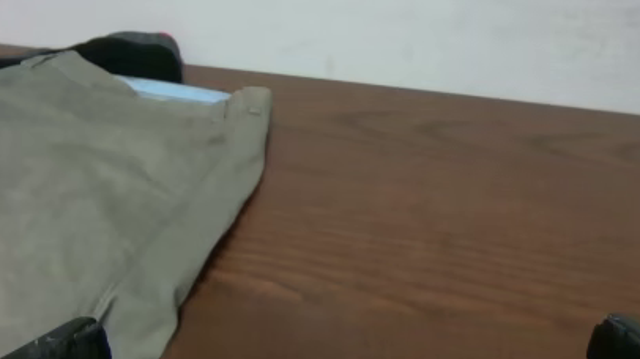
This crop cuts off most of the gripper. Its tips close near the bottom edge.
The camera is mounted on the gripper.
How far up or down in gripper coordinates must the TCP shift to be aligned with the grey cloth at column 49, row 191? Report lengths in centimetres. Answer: 8.5 centimetres down.
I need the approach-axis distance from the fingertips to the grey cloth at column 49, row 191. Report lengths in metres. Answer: 0.208 metres.
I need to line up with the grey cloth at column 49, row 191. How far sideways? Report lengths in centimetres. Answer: 19.1 centimetres left.
